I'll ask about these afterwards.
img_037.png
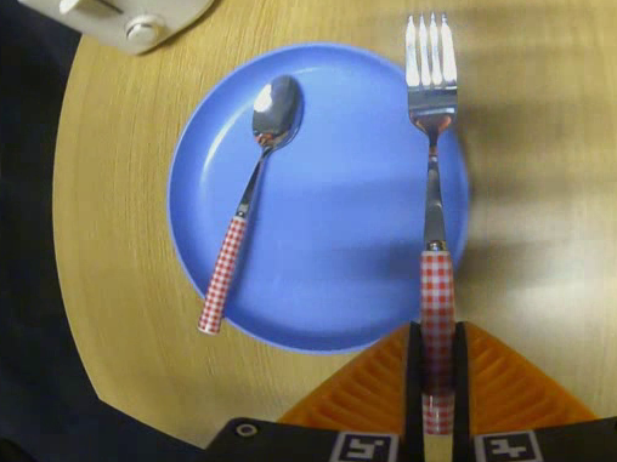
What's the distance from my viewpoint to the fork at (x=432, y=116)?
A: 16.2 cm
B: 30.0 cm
A
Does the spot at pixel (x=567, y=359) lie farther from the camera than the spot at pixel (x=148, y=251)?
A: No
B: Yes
A
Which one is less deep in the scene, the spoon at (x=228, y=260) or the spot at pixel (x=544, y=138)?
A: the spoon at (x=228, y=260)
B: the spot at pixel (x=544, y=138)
B
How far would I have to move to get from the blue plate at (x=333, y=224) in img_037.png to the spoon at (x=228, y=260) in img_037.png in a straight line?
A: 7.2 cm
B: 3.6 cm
A
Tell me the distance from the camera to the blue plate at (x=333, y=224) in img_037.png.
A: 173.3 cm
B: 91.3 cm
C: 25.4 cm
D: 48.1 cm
C
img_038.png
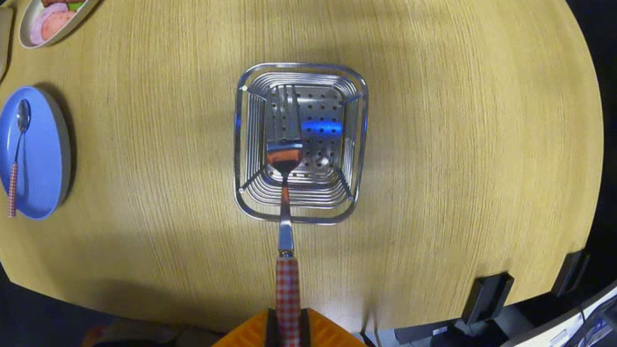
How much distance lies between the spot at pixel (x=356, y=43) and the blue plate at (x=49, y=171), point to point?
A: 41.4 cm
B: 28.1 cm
A
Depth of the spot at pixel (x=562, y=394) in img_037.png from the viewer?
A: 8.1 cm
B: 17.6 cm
A
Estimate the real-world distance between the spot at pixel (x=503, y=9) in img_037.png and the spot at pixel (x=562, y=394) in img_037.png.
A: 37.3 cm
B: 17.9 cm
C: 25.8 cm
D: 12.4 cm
C
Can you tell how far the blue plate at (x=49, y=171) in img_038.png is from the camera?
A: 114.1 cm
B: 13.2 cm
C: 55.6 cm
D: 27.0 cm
D
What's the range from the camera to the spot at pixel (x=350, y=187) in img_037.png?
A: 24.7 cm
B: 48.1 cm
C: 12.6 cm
A
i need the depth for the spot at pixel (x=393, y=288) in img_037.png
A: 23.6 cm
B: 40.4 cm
A
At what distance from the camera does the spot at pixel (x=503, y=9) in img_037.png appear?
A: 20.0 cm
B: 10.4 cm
A
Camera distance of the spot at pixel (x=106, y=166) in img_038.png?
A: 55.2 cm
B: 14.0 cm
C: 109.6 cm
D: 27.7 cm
D
